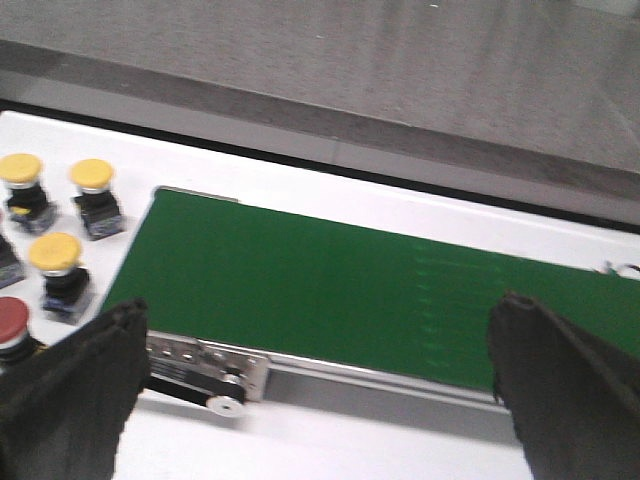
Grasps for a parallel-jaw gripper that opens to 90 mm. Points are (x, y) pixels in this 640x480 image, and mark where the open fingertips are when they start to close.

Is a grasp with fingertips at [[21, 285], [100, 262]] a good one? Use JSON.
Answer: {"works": true}

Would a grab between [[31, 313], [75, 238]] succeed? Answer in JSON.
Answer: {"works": true}

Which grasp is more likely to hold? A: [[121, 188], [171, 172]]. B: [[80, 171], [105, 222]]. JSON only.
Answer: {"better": "B", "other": "finger_hits_object"}

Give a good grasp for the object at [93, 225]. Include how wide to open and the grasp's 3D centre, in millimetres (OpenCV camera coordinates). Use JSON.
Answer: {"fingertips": [[62, 200], [128, 190]], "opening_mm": 58, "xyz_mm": [-215, -22, 474]}

